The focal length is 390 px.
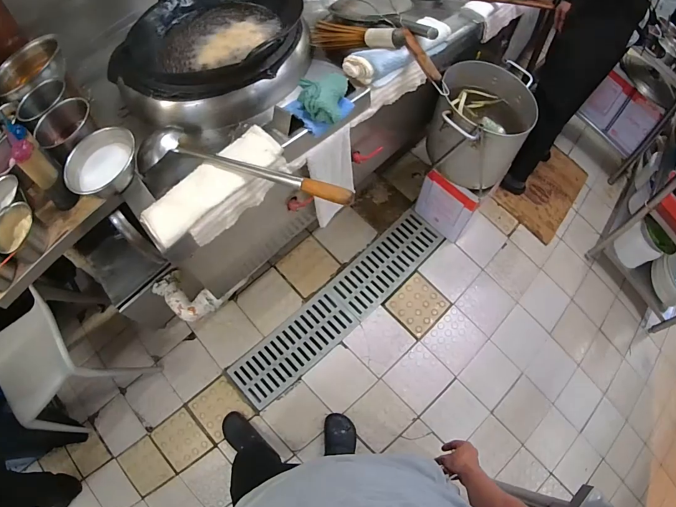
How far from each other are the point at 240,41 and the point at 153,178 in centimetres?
40.2

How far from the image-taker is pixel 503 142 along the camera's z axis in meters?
1.098

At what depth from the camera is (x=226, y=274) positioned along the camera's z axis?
1087 millimetres

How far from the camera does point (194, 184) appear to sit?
2.285 ft

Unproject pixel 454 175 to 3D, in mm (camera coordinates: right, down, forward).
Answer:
(411, -267, 1284)

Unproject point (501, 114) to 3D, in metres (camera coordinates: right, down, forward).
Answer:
(0.560, -0.454, 1.154)

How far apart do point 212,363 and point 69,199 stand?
2.968 feet

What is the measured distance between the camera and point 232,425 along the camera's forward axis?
1.298m

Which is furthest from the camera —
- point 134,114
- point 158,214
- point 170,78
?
point 134,114

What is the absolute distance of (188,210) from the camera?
2.203ft

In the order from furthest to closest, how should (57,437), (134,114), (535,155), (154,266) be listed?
1. (535,155)
2. (57,437)
3. (154,266)
4. (134,114)

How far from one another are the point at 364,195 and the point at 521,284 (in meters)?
0.809

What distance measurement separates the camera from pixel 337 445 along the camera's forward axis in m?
1.234

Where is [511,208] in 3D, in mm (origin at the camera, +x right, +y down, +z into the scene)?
(826, -202, 1683)

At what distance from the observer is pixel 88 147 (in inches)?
26.32

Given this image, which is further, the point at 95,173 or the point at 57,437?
the point at 57,437

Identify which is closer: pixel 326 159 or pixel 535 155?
pixel 326 159

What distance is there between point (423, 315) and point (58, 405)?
1613 mm

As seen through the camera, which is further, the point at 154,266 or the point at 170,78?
the point at 154,266

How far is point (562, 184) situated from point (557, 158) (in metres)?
0.159

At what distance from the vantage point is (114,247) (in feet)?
3.463

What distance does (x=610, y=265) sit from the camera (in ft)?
5.057

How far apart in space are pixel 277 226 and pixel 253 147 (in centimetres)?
68.6
